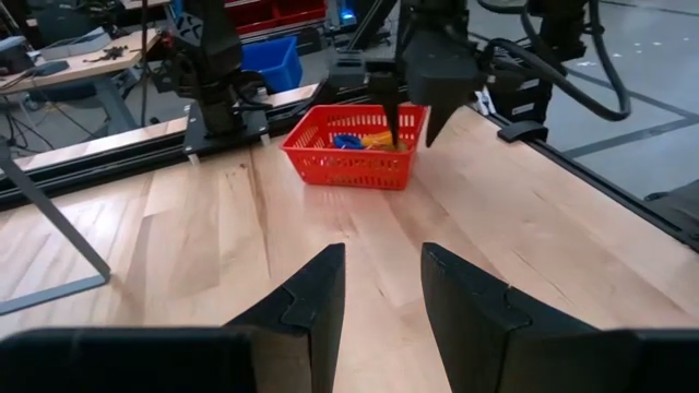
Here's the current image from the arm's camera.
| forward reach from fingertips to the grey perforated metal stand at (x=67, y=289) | 7.9in |
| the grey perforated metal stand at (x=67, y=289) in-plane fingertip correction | Left by 11.7in, down by 5.9in |
